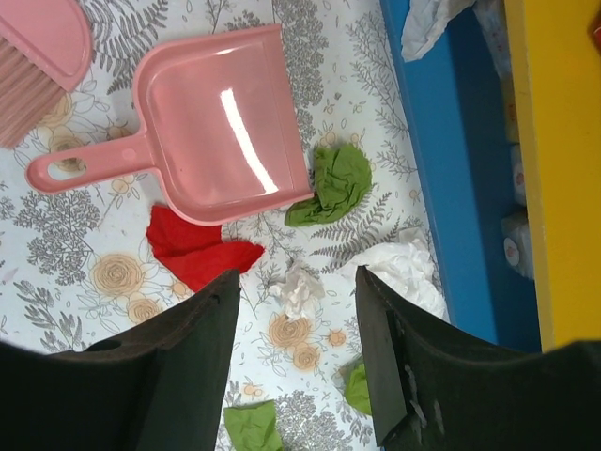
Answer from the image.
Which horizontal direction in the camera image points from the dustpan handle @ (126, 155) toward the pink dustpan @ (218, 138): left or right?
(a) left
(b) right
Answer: (b)
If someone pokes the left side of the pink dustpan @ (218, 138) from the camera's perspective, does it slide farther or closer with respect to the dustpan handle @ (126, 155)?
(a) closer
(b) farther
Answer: (b)
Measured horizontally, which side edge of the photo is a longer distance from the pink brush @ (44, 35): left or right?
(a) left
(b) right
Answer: (b)
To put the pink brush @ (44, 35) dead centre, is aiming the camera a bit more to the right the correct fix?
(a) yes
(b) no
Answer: (b)
